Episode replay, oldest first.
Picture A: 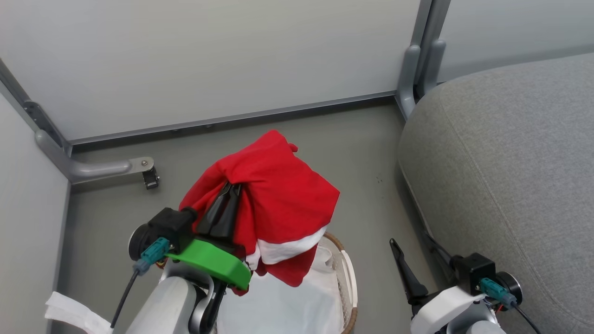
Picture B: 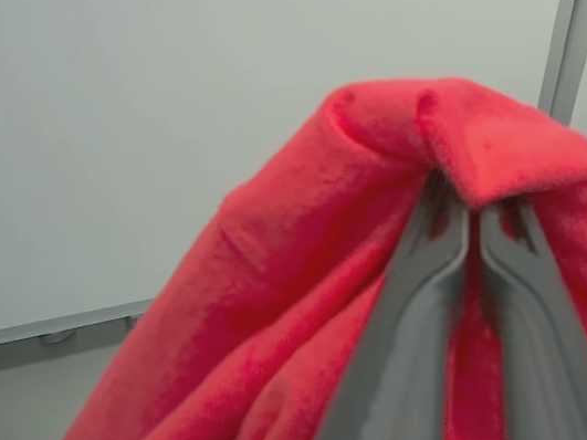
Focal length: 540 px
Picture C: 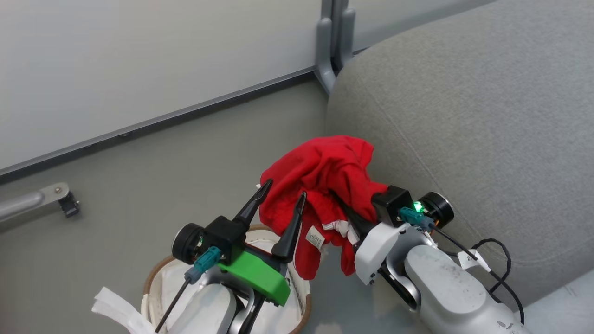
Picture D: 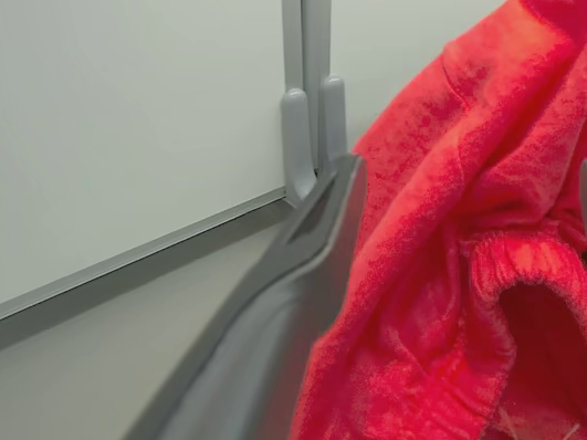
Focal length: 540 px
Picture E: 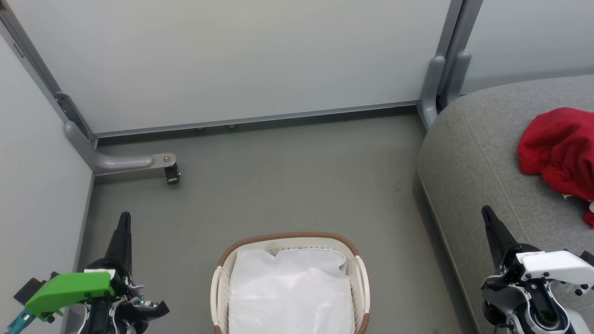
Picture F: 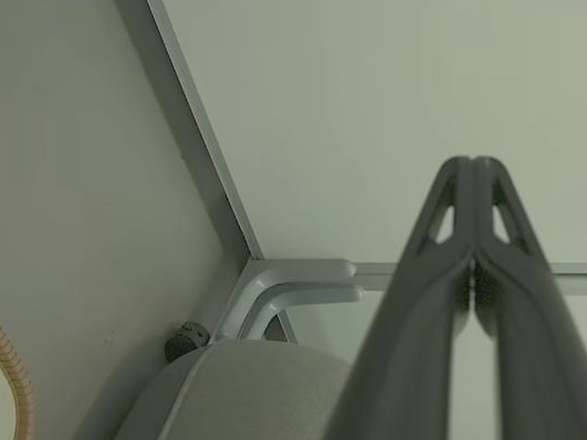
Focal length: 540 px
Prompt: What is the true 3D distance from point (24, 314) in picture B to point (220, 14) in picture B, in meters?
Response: about 0.412 m

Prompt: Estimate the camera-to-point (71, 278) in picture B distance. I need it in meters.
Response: about 0.721 m

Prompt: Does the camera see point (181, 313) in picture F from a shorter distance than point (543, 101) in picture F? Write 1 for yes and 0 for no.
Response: 0

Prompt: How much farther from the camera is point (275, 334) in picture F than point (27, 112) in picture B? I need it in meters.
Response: 0.543 m

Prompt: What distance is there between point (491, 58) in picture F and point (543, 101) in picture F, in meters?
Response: about 0.094 m

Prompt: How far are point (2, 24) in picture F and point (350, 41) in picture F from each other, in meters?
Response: about 0.363 m

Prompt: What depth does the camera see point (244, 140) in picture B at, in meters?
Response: about 0.670 m

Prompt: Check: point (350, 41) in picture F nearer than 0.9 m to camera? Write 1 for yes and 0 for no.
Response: 1

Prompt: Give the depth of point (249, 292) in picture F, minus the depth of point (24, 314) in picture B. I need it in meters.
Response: 0.255 m

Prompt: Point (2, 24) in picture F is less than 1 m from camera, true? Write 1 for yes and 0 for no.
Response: 1

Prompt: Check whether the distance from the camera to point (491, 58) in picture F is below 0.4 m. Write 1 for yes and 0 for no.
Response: 0

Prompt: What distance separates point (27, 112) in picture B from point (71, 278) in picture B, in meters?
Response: about 0.208 m

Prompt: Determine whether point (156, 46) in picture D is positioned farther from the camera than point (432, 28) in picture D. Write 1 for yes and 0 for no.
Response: 0

